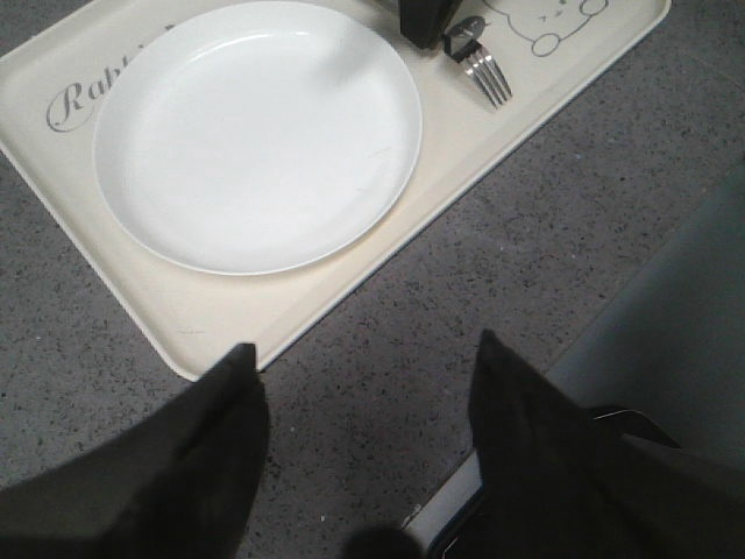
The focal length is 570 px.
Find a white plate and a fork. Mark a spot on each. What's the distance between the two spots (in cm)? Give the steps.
White plate: at (257, 140), depth ≈ 33.7 cm
Fork: at (463, 49), depth ≈ 33.9 cm
Difference in the image plane ≈ 13.3 cm
Depth difference = 33.9 − 33.7 = 0.2 cm
Distance = √(difference in the image plane² + depth difference²) = √(13.3² + 0.2²) = 13.3 cm
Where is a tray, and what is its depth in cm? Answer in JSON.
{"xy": [192, 315], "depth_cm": 29.6}
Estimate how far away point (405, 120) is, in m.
0.328
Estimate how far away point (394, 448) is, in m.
0.266
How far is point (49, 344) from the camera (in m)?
0.296
